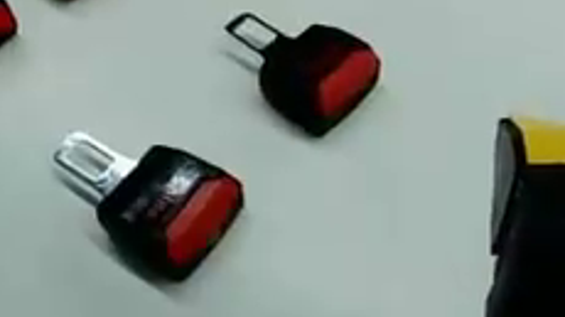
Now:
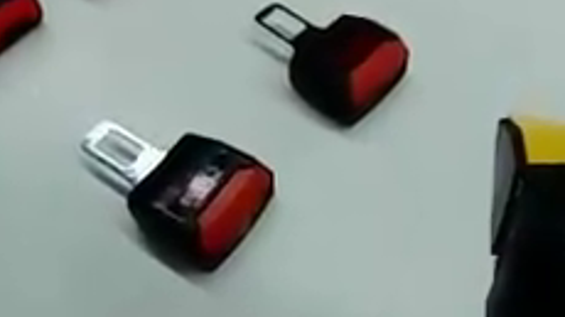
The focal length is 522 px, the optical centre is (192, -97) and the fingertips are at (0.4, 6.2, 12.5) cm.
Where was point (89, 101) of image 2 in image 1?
[62, 112]
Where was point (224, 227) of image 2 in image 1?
[193, 238]
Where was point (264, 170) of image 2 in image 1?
[232, 181]
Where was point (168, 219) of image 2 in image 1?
[136, 231]
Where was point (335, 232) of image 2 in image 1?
[305, 241]
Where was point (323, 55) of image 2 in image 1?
[293, 65]
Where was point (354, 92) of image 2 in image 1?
[324, 102]
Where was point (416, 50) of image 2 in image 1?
[385, 59]
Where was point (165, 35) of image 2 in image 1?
[137, 46]
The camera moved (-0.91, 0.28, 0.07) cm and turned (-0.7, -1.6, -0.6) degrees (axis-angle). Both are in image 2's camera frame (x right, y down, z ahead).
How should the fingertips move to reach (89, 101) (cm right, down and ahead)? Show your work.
Match in image 1: (62, 112)
Lens distortion: too large to triangulate
Estimated depth ≈ 26.6 cm
Right of the camera ≈ -5.6 cm
Down from the camera ≈ 10.8 cm
From the fingertips = (right, down, depth) − fingertips = (-5.6, 10.8, 26.6) − (0.4, 6.2, 12.5) = (-6.0, 4.6, 14.1) cm
Between the fingers? no
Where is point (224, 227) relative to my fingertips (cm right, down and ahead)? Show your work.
Match in image 1: (193, 238)
Lens distortion: too large to triangulate
Estimated depth ≈ 17.5 cm
Right of the camera ≈ 1.2 cm
Down from the camera ≈ 12.7 cm
From the fingertips = (right, down, depth) − fingertips = (1.2, 12.7, 17.5) − (0.4, 6.2, 12.5) = (0.8, 6.5, 5.0) cm
Between the fingers? no
